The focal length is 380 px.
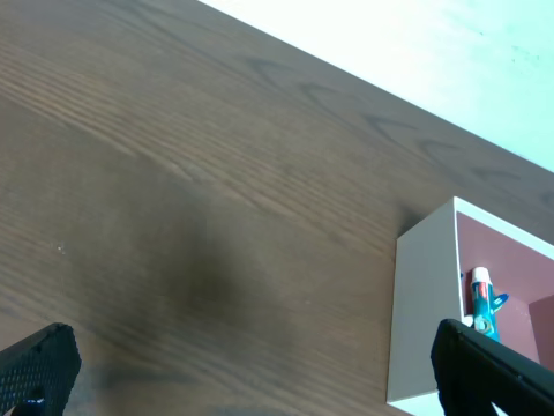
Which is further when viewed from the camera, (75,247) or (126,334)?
(75,247)

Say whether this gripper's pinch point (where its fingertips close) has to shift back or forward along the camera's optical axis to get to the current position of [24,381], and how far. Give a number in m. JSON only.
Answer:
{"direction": "back", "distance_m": 0.024}

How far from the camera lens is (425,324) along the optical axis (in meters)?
0.341

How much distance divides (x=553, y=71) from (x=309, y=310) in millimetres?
520

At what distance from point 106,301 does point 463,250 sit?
1.243 feet

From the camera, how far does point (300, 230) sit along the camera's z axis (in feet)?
1.347

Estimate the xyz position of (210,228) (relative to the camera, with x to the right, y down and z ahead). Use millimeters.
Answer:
(-66, 20, 367)

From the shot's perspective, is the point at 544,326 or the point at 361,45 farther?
the point at 361,45

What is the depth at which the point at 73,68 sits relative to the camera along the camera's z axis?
0.412 m

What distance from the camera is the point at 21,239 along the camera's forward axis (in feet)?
0.950

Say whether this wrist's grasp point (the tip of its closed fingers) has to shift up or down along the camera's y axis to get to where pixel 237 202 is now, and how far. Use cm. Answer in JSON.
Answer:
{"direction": "up", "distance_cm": 3.9}

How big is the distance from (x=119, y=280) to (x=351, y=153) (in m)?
0.345

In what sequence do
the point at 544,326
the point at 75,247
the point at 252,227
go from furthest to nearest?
the point at 544,326, the point at 252,227, the point at 75,247

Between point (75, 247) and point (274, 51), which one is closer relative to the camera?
point (75, 247)

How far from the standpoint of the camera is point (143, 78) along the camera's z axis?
17.59 inches

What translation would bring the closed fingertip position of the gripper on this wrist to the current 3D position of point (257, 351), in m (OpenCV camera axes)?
(-0.008, 0.089, 0.224)

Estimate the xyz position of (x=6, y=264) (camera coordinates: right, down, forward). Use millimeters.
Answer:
(-212, 44, 275)

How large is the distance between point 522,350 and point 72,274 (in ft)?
1.542

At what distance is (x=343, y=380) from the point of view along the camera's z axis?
335 mm

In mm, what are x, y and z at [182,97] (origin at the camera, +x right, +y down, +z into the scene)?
(-116, -136, 454)

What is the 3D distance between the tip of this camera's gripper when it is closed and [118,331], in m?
0.229

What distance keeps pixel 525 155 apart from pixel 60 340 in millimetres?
781

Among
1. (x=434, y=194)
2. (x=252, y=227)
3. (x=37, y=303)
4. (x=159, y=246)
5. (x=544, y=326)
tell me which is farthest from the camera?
(x=434, y=194)

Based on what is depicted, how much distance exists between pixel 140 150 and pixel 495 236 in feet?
1.261

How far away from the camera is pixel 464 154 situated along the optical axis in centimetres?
63.0

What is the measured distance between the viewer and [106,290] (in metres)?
0.296

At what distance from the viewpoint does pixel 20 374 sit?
0.228ft
